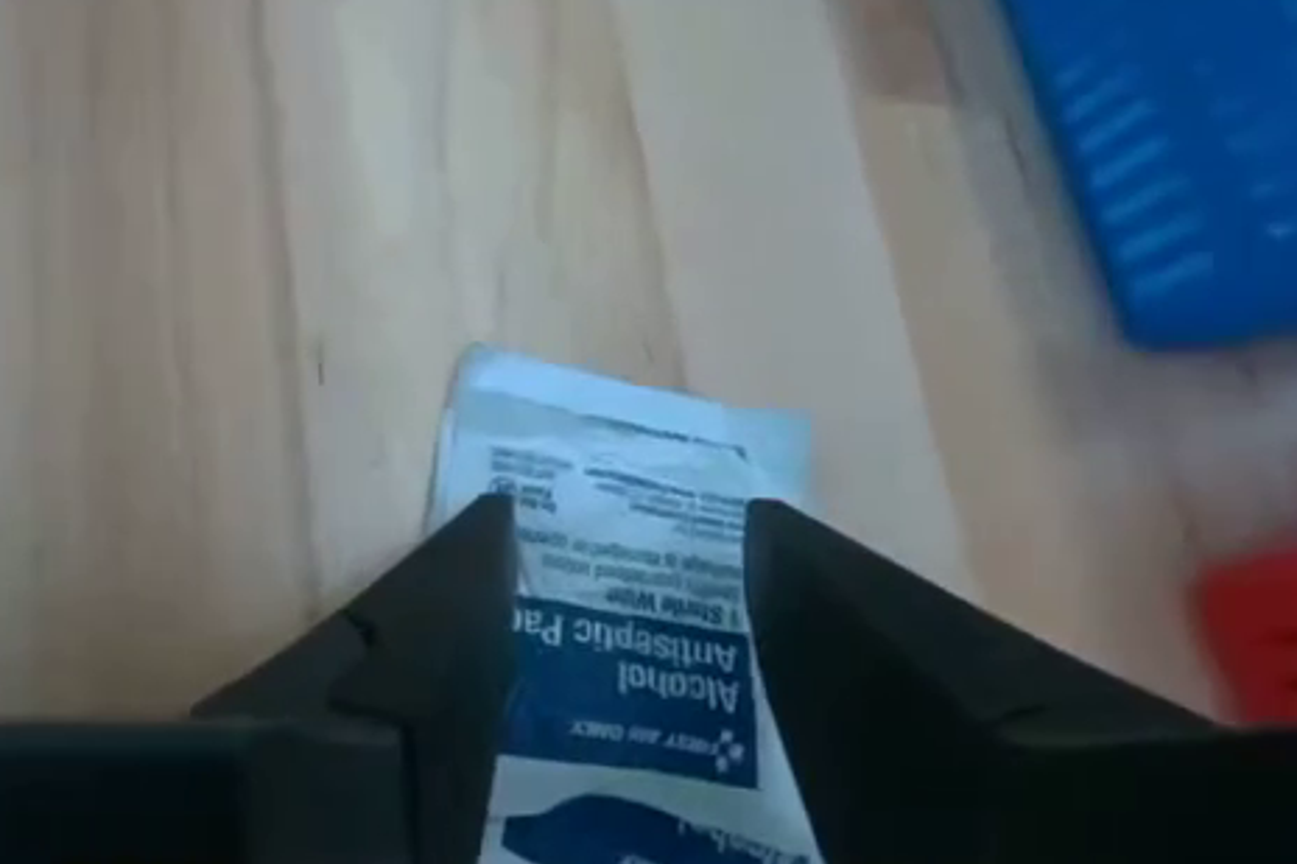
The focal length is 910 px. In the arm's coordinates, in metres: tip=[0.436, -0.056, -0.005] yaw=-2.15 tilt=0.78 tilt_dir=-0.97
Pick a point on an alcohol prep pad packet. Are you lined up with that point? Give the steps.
Alcohol prep pad packet: at (610, 582)
Spot straight below the gripper: (599, 543)
Error right in the image ≈ 0.002 m
Error up in the image ≈ -0.005 m
Image right, in the arm's axes = (cos(yaw), sin(yaw)) = (cos(-2.15), sin(-2.15)) = (-0.547, -0.837)
Image up, in the arm's axes = (-sin(yaw), cos(yaw)) = (0.837, -0.547)
Move = error right × image right + error up × image up = 0.002 × (-0.547, -0.837) + (-0.005) × (0.837, -0.547) = (-0.005, 0.001) m
Target = tip + move = (0.436, -0.056) + (-0.005, 0.001) = (0.431, -0.055) m
Distance to move = √((-0.005)² + 0.001²) = 0.005 m
Lined up (within 0.02 m)? 0.005 < 0.02, so yes
